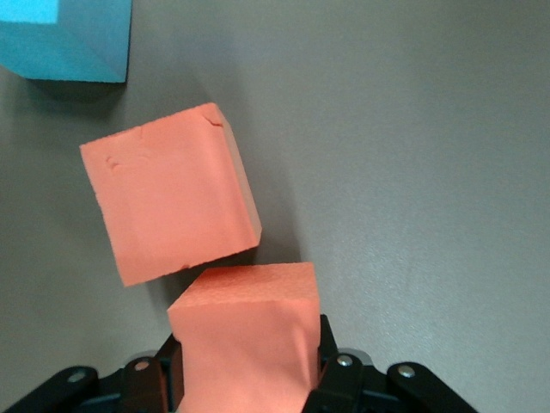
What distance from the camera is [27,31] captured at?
138 mm

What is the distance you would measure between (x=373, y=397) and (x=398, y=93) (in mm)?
158

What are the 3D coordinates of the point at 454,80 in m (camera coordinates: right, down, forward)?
(0.102, -0.073, 0.189)

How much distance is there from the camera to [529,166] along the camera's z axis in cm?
19.1

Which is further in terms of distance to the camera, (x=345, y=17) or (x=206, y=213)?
(x=345, y=17)

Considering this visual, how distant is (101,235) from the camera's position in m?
0.195

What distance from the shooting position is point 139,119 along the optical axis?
0.630ft

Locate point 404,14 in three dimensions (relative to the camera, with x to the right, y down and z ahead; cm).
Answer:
(7.3, -11.1, 18.8)

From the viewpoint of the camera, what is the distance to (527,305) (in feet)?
0.639

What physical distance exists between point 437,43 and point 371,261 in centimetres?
13.1

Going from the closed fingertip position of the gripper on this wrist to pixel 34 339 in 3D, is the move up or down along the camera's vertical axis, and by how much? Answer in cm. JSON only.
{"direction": "down", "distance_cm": 1.9}

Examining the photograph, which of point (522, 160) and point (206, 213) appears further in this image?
point (522, 160)

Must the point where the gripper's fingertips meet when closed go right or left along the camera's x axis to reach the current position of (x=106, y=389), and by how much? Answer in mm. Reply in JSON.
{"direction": "left", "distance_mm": 44}

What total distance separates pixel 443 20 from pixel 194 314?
0.204 metres

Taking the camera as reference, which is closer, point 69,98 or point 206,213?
point 206,213

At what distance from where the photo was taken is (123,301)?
197mm

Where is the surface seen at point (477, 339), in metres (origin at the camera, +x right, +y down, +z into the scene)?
(0.119, 0.078, 0.196)

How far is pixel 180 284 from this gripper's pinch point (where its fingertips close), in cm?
5.8

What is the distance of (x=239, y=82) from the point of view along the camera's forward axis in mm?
191

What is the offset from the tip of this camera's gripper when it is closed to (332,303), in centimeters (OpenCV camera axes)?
(4.3, -0.4, 3.2)

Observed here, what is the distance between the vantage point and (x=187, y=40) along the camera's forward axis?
0.190 metres

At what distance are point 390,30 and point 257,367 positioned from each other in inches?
7.42

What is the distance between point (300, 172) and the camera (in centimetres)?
19.2

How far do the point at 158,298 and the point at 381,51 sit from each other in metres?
0.194

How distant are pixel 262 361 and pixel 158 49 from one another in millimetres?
175
